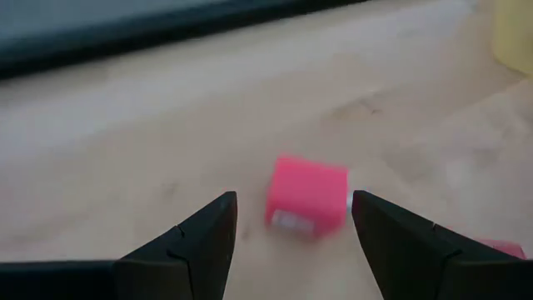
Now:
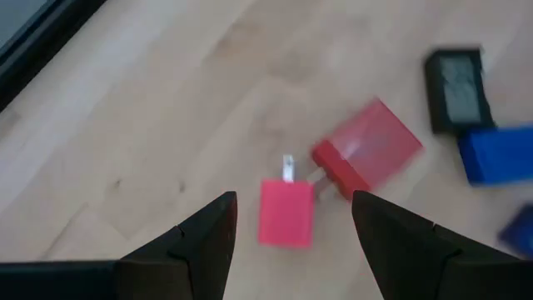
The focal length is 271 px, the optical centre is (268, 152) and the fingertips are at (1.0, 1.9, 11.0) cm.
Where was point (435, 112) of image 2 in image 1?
out of view
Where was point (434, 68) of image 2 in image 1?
out of view
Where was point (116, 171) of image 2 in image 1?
[177, 177]
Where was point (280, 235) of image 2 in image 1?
out of view
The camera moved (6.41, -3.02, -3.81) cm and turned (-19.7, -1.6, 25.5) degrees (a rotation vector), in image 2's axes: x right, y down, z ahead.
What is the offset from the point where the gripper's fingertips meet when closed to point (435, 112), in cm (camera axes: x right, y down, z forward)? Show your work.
In image 1: out of view, so can't triangulate
Depth: about 19.2 cm
Right of the camera: about 12.0 cm
Down from the camera: about -2.9 cm
From the fingertips = (right, down, depth) - fingertips = (12.0, -2.9, 19.2) - (1.0, 1.9, 11.0) = (11.0, -4.8, 8.2) cm
Between the fingers? no
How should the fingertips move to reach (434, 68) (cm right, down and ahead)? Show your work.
In image 1: out of view, so can't triangulate
Depth: about 19.5 cm
Right of the camera: about 12.1 cm
Down from the camera: about -6.1 cm
From the fingertips = (right, down, depth) - fingertips = (12.1, -6.1, 19.5) - (1.0, 1.9, 11.0) = (11.1, -8.0, 8.5) cm
Between the fingers? no
